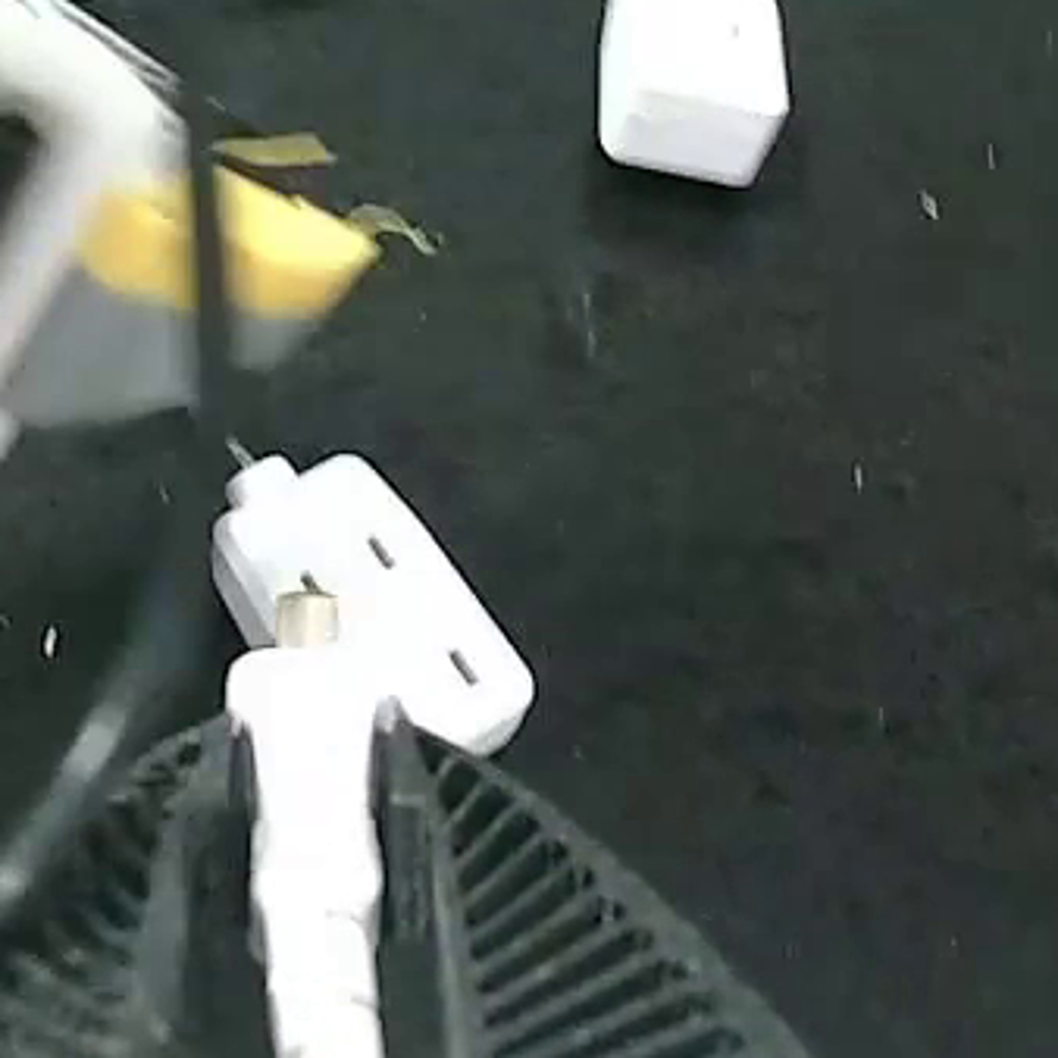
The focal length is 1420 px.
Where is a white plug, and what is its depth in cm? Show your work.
Position in the image: (693, 51)
Edges: (601, 50), (782, 60)
Apparent size = sqrt((782 - 601)^2 + (60 - 50)^2) = 181 px
Real size: about 3.2 cm
Distance = focal length * real size / apparent size = 1420 * 3.2 / 181 = 25.1 cm
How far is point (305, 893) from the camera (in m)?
0.115
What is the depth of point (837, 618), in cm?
23.3
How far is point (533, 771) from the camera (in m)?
0.216
